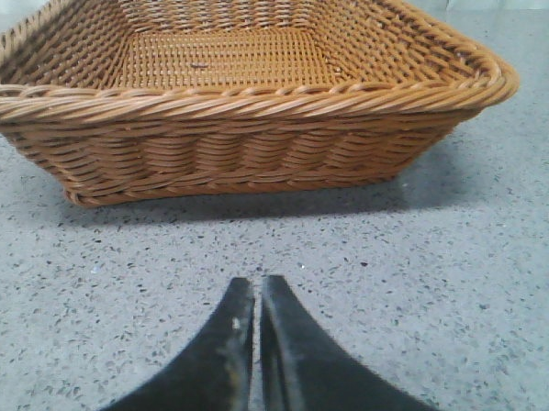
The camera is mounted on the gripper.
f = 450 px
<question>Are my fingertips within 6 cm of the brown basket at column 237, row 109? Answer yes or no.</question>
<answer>No.</answer>
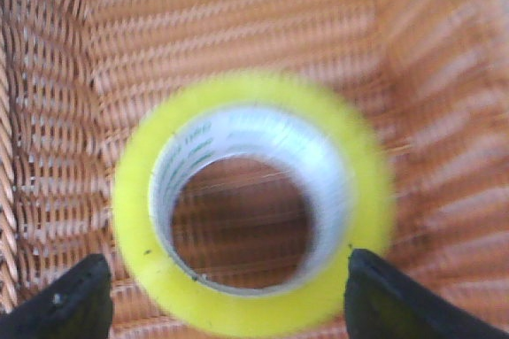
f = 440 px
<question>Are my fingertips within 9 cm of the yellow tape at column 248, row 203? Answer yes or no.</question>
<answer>No.</answer>
